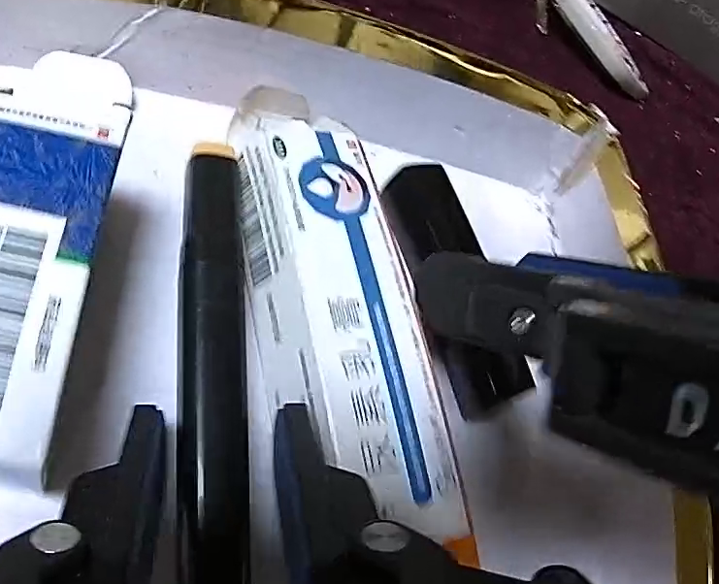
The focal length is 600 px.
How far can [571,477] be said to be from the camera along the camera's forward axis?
17.4cm

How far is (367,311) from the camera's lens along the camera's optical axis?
0.14 m

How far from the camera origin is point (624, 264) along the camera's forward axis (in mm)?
187

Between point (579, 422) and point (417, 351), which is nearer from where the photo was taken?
point (579, 422)

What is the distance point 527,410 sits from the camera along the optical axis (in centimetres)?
17.6

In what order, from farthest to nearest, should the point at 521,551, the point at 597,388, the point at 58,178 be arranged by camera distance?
1. the point at 521,551
2. the point at 58,178
3. the point at 597,388

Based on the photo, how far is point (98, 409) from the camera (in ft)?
0.40

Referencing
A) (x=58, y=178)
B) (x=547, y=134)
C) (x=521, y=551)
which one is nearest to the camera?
(x=58, y=178)

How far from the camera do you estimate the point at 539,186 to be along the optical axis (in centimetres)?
22.1

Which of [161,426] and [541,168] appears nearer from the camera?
[161,426]

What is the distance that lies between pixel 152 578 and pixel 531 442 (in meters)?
0.11

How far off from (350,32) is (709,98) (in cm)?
34.3

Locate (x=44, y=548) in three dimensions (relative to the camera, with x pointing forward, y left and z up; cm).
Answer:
(6.8, 4.1, -3.6)

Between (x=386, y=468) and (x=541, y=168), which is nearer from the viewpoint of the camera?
(x=386, y=468)

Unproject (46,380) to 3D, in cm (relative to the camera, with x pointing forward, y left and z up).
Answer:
(8.9, 5.2, -1.5)

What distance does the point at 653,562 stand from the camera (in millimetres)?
175

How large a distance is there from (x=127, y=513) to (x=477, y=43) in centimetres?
25.1

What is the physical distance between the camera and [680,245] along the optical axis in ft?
0.86

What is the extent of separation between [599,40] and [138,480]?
0.31m

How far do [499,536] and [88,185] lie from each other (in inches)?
5.41

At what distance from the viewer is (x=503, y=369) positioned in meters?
0.16

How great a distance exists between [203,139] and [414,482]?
11.1 centimetres

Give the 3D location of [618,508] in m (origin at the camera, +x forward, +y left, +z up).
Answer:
(0.177, -0.090, -0.070)
